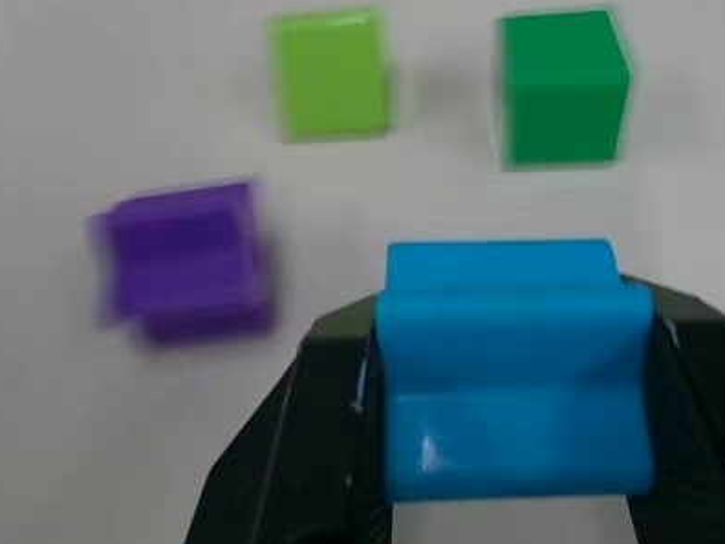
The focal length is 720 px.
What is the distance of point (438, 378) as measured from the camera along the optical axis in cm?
7.9

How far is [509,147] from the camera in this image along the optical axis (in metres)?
0.185

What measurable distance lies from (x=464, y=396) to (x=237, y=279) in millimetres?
87

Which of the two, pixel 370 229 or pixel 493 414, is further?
pixel 370 229

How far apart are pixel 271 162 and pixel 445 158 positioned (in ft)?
0.158

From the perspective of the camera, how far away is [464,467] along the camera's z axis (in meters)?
0.075

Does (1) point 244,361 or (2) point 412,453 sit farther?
(1) point 244,361

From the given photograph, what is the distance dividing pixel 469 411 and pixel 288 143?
14.1cm

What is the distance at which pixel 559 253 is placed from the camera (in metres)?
0.088

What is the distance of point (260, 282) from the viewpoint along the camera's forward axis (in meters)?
0.164

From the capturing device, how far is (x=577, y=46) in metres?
0.177

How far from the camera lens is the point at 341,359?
0.071 m

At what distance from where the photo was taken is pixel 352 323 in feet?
0.255

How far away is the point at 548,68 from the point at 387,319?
0.388 feet

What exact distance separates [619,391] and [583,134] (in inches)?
4.60

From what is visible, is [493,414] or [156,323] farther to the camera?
[156,323]

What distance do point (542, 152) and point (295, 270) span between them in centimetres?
7.1

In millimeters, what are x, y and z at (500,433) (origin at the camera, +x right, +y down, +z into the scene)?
(15, 17, 76)

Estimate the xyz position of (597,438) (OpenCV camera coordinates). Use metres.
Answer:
(0.025, 0.018, 0.075)

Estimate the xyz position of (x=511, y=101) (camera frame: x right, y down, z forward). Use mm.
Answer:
(37, -43, 175)

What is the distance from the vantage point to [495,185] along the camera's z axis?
184 mm
